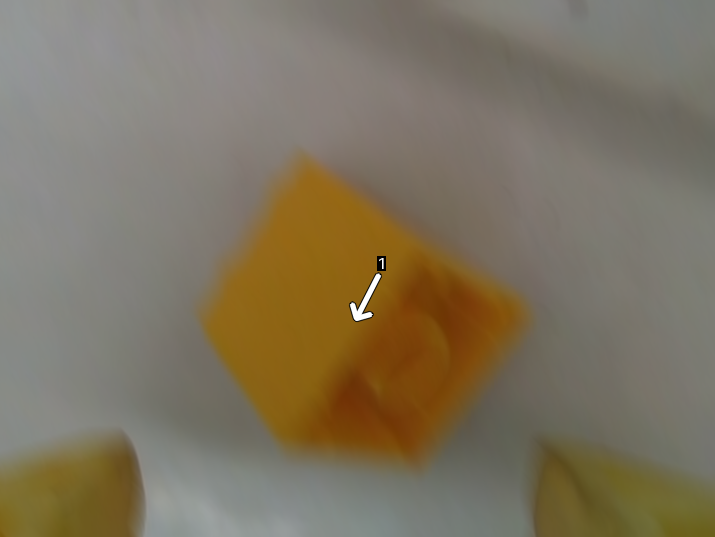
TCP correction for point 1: Right by 0.002 m, then up by 0.028 m
